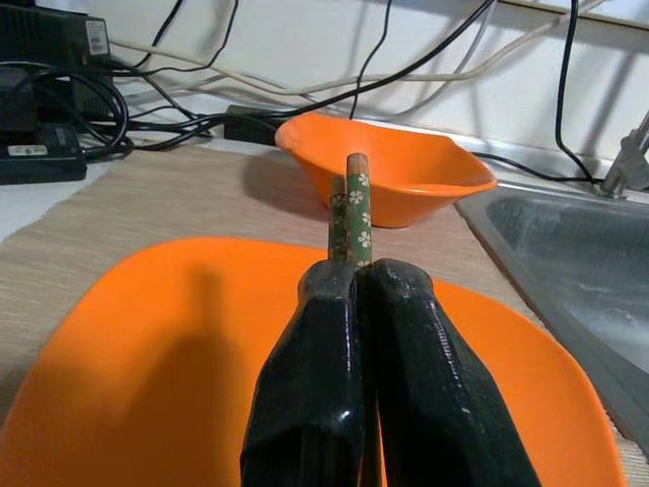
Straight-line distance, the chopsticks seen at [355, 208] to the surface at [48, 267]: 0.203 m.
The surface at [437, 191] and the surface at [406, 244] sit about 0.061 m from each other.
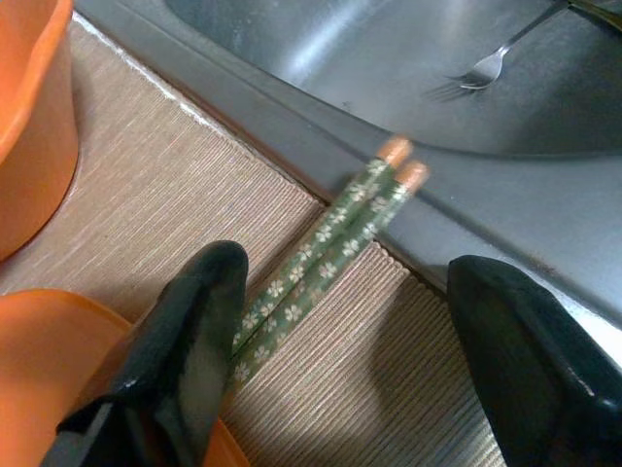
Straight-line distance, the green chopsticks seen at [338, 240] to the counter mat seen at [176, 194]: 0.082 m.
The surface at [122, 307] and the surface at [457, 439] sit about 0.119 m from each other.
